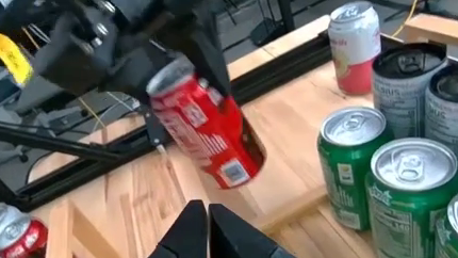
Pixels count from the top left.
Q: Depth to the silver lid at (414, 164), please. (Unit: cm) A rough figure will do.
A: 25 cm
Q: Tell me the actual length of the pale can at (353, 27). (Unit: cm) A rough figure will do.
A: 13 cm
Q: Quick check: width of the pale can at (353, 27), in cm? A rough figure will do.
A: 7 cm
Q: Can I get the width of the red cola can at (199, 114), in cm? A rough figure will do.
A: 6 cm
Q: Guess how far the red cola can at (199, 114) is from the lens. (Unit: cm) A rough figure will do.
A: 29 cm
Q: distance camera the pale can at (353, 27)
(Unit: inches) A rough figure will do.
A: 18 in
